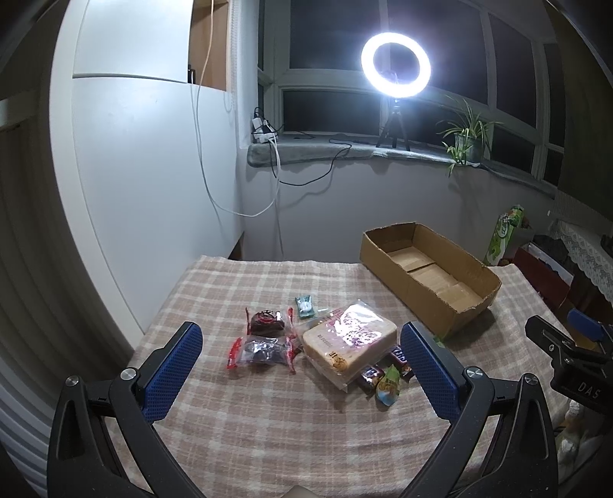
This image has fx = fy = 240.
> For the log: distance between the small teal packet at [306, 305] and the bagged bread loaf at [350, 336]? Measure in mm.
approx 121 millimetres
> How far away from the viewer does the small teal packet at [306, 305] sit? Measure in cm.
The depth is 36.8 centimetres.
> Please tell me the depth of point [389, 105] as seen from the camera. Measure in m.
Depth: 1.217 metres.
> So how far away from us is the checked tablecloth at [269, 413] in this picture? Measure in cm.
21.9 centimetres, roughly.
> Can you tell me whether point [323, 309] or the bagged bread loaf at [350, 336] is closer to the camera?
The bagged bread loaf at [350, 336] is in front.
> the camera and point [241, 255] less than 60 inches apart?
Yes
